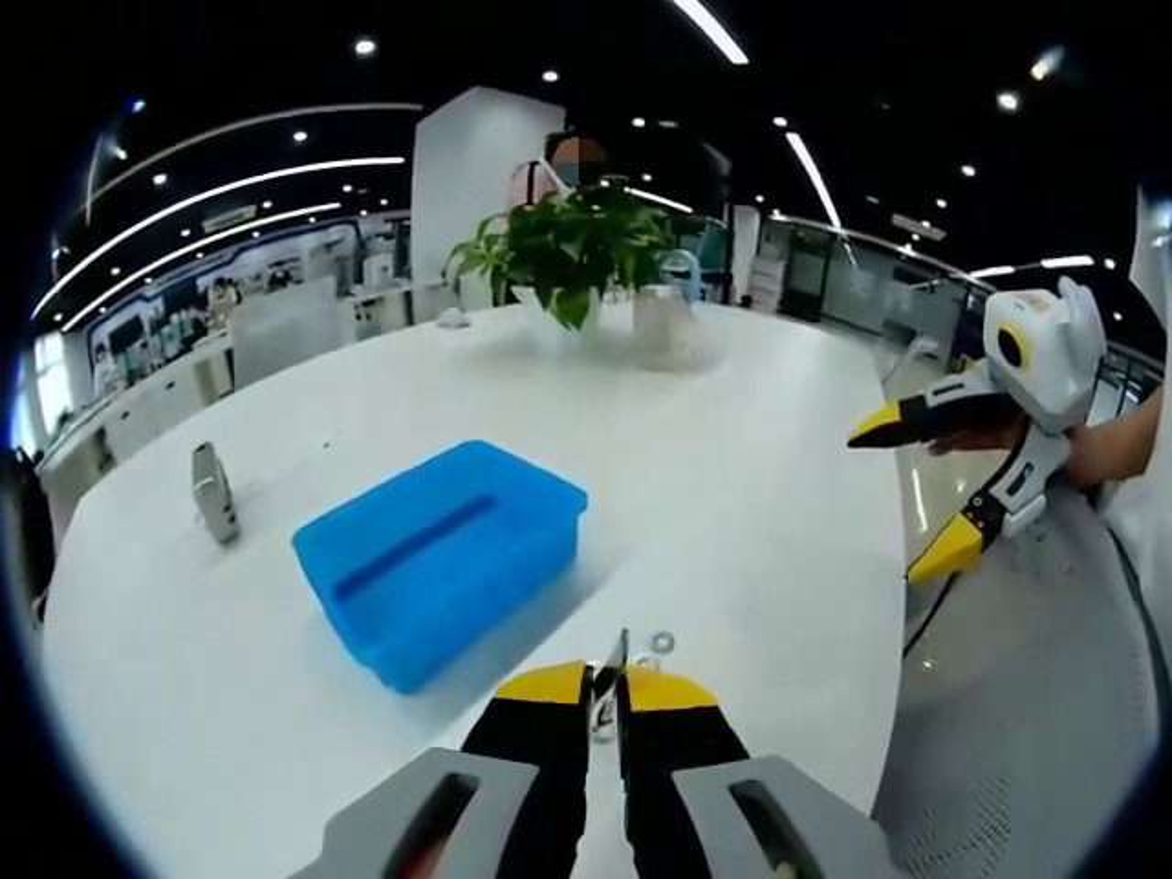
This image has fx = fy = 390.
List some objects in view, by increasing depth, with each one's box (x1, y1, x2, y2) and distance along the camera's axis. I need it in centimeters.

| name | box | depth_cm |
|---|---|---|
| metal ring | [650, 630, 676, 656] | 21.6 |
| blue plastic tray | [293, 441, 588, 694] | 25.0 |
| green potted plant | [445, 178, 674, 331] | 53.5 |

